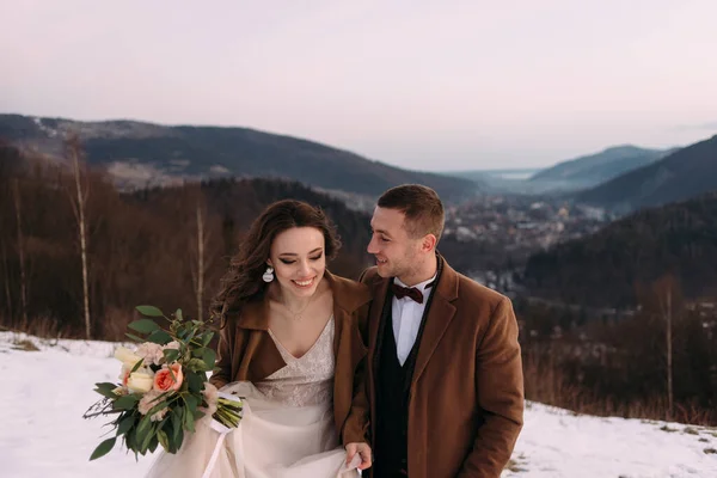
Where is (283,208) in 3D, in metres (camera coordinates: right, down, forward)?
(-0.33, -0.14, 2.54)

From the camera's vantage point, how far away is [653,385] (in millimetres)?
31438

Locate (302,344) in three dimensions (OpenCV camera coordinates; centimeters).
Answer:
(-26, 49, 262)

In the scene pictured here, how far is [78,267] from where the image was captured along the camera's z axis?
26.2m

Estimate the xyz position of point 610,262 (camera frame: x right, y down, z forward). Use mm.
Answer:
(34414, 3188, 77750)

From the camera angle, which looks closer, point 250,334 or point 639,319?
point 250,334

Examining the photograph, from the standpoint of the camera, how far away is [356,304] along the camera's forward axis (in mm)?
2594

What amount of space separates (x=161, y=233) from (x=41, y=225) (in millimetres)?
7506

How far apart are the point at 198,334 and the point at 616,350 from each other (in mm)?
39694

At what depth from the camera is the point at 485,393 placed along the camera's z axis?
2.39 meters

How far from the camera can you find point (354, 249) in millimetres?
60469

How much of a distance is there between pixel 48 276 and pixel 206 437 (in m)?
27.2

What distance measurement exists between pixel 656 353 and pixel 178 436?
3606 centimetres

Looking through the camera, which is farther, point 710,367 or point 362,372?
point 710,367

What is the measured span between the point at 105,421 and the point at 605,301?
240 feet

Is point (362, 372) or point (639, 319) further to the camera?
point (639, 319)

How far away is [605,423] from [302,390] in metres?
5.58

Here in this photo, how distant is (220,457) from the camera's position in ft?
7.59

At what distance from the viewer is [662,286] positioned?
1344 inches

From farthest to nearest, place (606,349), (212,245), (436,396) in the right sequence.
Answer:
(606,349)
(212,245)
(436,396)

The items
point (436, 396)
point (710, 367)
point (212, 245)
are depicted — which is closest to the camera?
point (436, 396)

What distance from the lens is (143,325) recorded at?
222cm

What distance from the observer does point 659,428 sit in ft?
21.2
